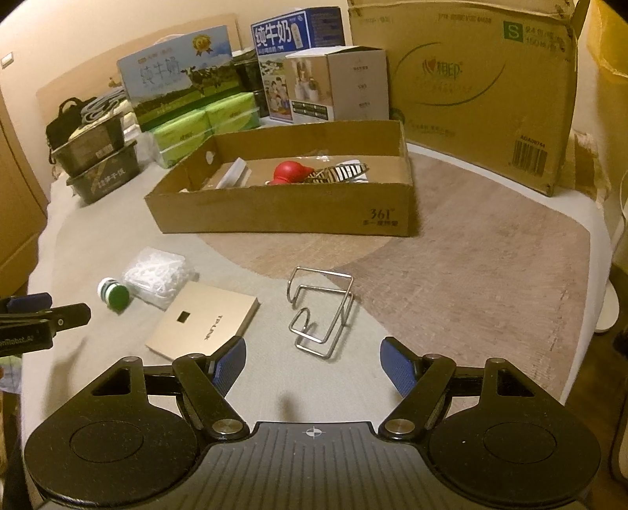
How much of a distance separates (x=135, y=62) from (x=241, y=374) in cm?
65.5

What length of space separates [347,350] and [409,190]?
15.8 centimetres

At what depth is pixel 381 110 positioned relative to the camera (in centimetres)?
45.5

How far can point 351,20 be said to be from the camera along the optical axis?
38.8 centimetres

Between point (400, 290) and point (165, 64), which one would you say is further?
point (165, 64)

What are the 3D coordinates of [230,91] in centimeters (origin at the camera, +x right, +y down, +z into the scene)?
(-20.5, -44.4, 60.6)

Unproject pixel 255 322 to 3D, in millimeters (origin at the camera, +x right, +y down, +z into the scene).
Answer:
(-51, 45, 252)

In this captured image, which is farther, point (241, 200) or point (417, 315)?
point (241, 200)

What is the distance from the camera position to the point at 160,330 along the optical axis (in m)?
0.245

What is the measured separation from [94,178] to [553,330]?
2.700 ft

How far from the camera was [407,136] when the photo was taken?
0.479m

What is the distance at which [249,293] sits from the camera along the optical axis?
276mm

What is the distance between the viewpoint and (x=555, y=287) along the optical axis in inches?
8.65

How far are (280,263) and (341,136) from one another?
0.257m

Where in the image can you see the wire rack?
[321, 309]

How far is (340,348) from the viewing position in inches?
8.81

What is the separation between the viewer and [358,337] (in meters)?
0.228
